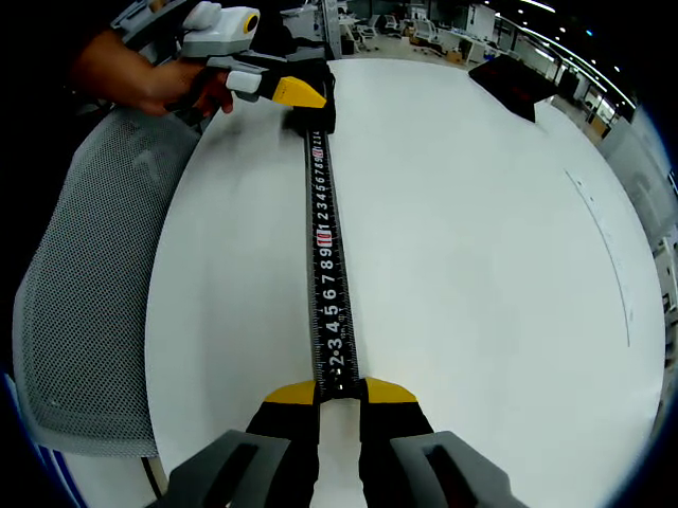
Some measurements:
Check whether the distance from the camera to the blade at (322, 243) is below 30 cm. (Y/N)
Y

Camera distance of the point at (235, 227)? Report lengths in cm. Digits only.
17.5

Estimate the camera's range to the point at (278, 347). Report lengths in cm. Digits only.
13.6

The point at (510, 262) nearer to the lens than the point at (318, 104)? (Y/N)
Y

